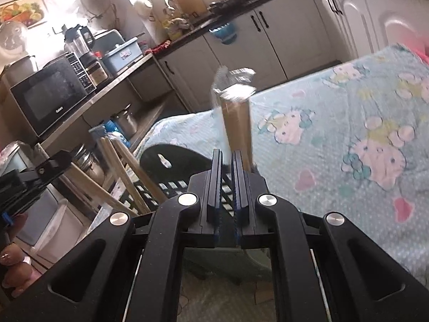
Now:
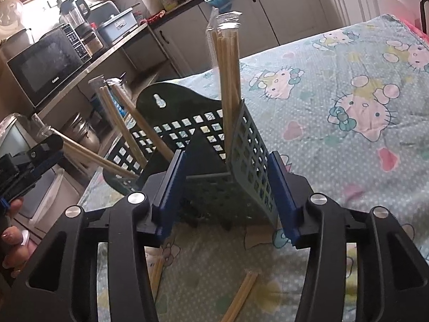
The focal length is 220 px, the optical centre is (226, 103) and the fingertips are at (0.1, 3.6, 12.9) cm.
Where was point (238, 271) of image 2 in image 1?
out of view
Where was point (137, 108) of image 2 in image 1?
[141, 164]
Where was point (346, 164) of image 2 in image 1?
[360, 216]
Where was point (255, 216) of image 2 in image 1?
[265, 274]
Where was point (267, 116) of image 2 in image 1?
[278, 163]
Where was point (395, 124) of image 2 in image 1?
[411, 170]
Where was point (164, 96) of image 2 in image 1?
[169, 157]
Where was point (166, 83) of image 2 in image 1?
[168, 143]
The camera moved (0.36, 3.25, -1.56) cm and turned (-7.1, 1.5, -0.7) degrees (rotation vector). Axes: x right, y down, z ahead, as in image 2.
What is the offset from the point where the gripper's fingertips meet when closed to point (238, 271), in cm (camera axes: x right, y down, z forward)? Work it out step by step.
In image 1: out of view, so can't triangulate
Depth ≈ 17.5 cm
Right of the camera ≈ 1.2 cm
Down from the camera ≈ 17.2 cm
From the fingertips = (right, down, depth) - fingertips = (1.2, 17.2, 17.5) - (0.1, 3.6, 12.9) = (1.1, 13.6, 4.6) cm
Between the fingers? no
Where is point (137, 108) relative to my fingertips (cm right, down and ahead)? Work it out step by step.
In image 1: (141, 164)
Lens distortion: too large to triangulate
Depth ≈ 23.9 cm
Right of the camera ≈ -10.3 cm
Down from the camera ≈ 0.6 cm
From the fingertips = (right, down, depth) - fingertips = (-10.3, 0.6, 23.9) - (0.1, 3.6, 12.9) = (-10.4, -3.0, 11.0) cm
Between the fingers? no
